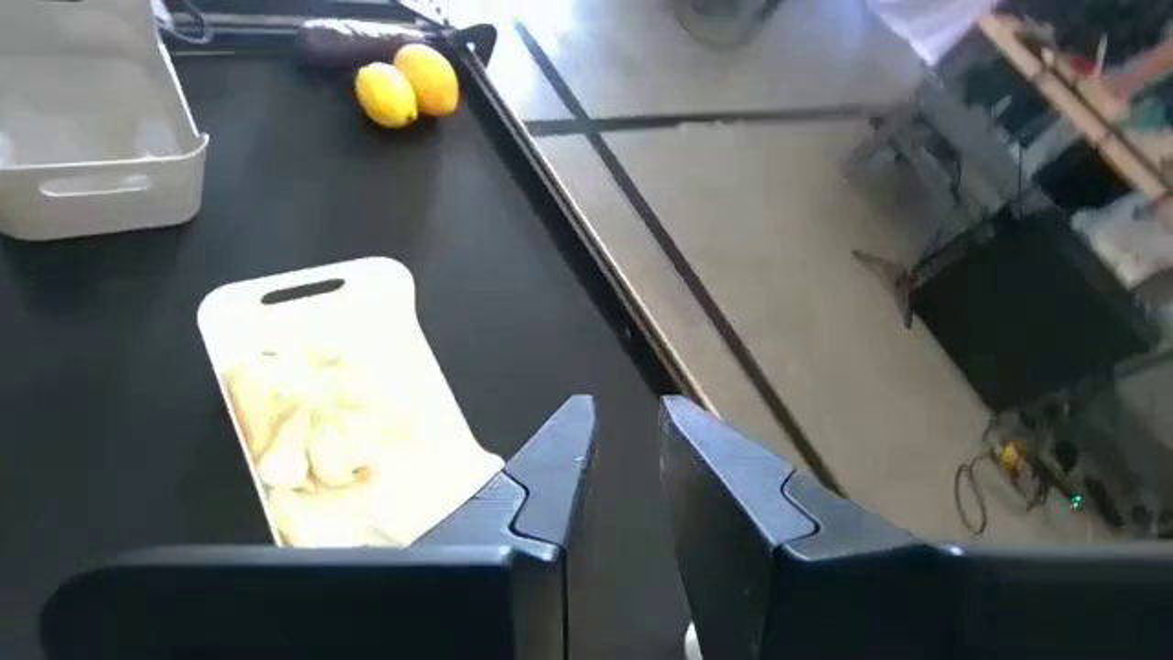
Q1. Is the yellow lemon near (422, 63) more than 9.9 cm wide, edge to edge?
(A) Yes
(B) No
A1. B

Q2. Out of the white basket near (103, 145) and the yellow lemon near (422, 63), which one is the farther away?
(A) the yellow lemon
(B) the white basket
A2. A

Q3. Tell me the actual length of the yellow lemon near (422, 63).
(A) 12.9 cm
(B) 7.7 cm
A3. B

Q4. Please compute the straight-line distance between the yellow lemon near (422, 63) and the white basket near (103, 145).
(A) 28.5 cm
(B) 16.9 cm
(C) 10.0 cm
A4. A

